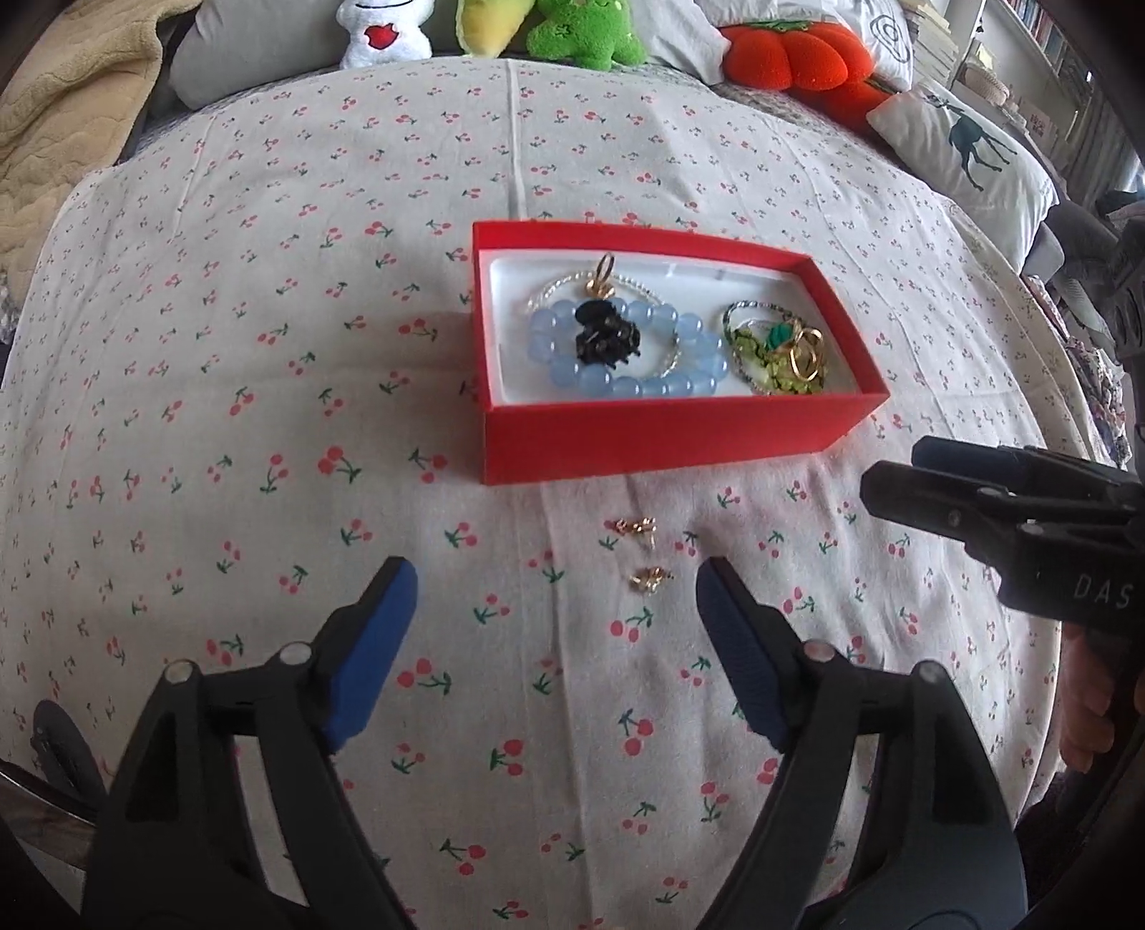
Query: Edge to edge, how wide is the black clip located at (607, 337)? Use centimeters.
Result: 2.2
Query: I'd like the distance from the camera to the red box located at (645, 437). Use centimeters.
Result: 15.3
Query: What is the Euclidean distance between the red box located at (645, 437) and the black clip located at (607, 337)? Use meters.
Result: 0.038
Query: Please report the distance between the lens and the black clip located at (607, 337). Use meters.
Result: 0.153
